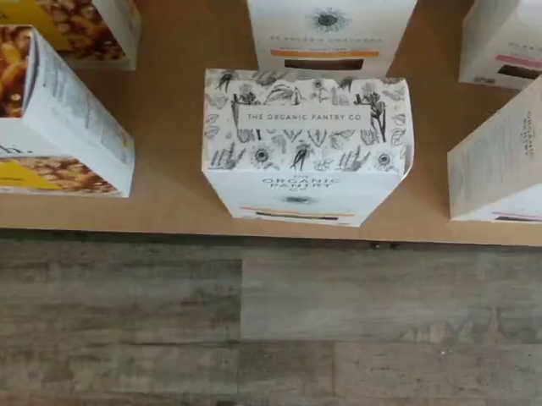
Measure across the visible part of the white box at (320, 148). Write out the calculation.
Real size ≈ 12.3 cm
Edges: (204, 142), (412, 154)
Size in pixels = √((412 - 204)² + (154 - 142)²) = 208 px
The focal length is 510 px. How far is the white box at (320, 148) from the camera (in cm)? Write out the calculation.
Distance = focal length · real size / size in pixels = 510 · 12.3 / 208 = 30.2 cm
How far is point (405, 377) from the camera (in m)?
0.517
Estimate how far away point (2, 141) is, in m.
0.318
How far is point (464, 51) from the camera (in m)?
0.493
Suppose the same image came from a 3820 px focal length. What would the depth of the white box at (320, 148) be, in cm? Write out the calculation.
Distance = focal length · real size / size in pixels = 3820 · 12.3 / 208 = 225.9 cm
